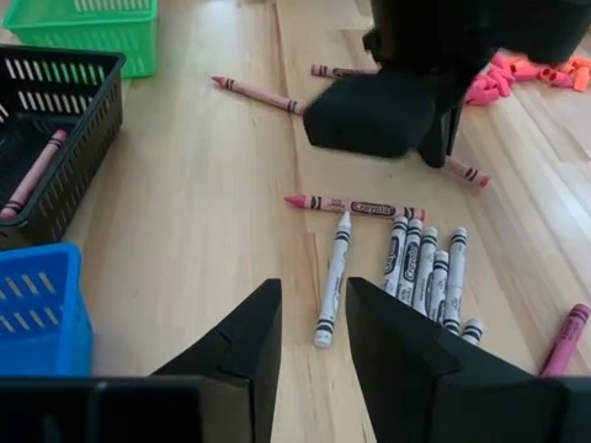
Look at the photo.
Out of reach or not: with a 10 centimeters straight-line reach from the fingertips, is the black basket seen at (14, 92) out of reach? Reply YES or NO.
YES
Is the magenta crayon seen at (563, 348) within 40 centimeters of the gripper's fingertips in a straight line? Reply YES or NO.
YES
